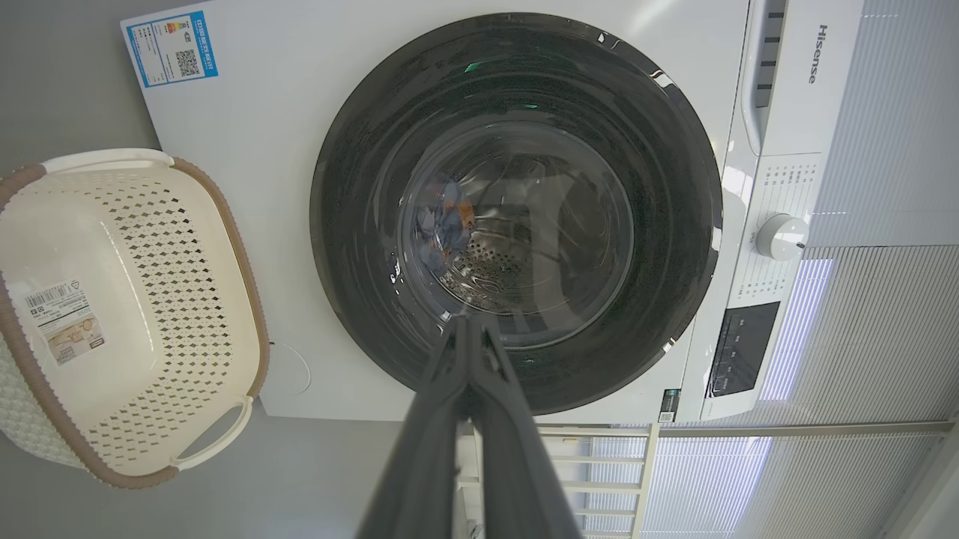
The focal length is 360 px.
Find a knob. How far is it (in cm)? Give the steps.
Pixel: (778, 236)
Edges: (774, 259), (789, 215)
Size in pixels = √((789 − 774)² + (259 − 215)²) = 46 px
Physical size ≈ 5.1 cm
Depth = focal length × physical size / size in pixels = 360 × 5.1 / 46 = 39.9 cm
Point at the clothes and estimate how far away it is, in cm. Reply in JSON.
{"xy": [443, 224], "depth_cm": 53.2}
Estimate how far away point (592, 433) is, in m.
1.34
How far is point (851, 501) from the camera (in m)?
1.49
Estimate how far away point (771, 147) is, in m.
0.36
